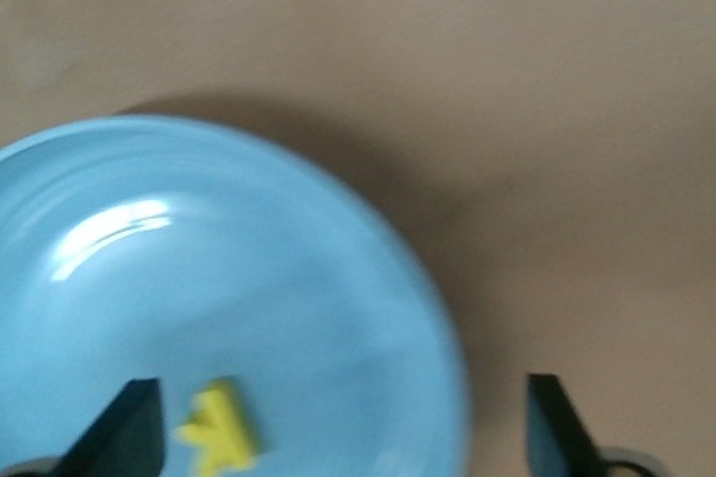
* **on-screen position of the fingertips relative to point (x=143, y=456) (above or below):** above
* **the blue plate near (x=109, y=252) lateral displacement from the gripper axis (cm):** left 8.6
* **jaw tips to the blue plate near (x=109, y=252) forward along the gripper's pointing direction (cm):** 6.1
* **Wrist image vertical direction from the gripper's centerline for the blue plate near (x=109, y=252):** up
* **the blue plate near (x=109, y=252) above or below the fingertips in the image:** above
